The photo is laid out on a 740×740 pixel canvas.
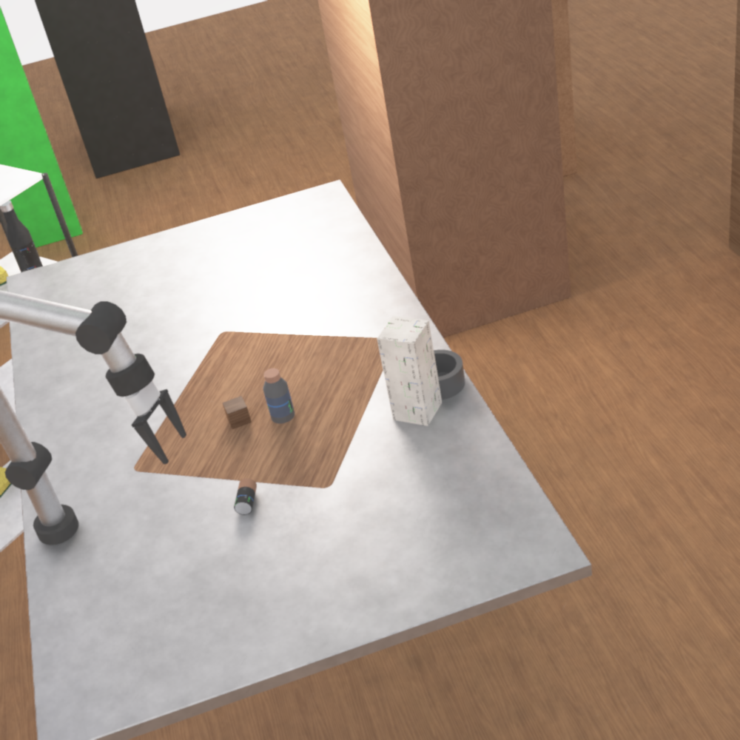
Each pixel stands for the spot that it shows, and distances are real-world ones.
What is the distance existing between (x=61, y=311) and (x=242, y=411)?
1.792 ft

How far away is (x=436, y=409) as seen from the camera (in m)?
2.150

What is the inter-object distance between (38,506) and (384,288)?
0.924 meters

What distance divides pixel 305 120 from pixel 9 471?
3.267 metres

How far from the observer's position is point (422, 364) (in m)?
2.059

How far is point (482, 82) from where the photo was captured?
3.040 meters

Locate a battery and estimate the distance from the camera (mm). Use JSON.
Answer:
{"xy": [245, 496], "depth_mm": 2003}

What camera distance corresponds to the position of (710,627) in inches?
97.12

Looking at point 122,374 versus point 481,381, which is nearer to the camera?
point 122,374

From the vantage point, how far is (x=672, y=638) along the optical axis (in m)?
2.460

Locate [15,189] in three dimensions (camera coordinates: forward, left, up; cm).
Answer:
(281.2, 88.6, 45.3)

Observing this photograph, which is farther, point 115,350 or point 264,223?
point 264,223

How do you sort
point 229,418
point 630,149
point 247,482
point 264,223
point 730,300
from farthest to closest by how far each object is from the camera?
point 630,149
point 730,300
point 264,223
point 229,418
point 247,482

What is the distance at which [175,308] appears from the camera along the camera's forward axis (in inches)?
102.43

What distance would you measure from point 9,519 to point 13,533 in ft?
0.220

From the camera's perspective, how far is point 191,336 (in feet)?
8.202

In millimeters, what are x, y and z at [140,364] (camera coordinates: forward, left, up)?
(1759, 360, 9)

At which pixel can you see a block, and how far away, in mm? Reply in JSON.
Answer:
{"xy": [237, 412], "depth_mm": 2195}

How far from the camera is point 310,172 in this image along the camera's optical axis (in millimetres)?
4527
